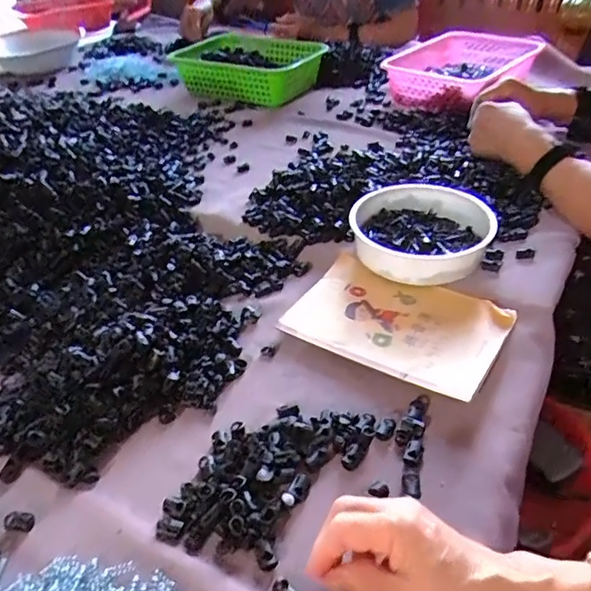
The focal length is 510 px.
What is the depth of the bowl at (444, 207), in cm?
61.2
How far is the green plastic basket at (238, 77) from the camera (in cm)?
107.2
